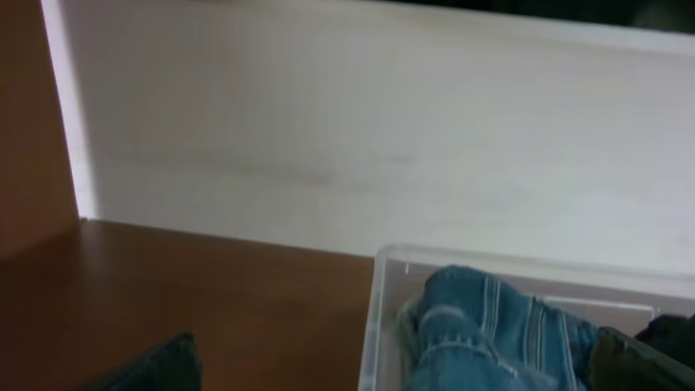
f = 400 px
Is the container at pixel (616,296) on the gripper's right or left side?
right
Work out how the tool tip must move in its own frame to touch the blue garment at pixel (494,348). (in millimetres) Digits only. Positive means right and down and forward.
65, 130, 130
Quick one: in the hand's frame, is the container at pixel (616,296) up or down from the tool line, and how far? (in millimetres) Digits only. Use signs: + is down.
187
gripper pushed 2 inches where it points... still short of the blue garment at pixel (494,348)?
yes
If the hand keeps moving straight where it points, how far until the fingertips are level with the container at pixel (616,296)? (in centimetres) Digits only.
25.6
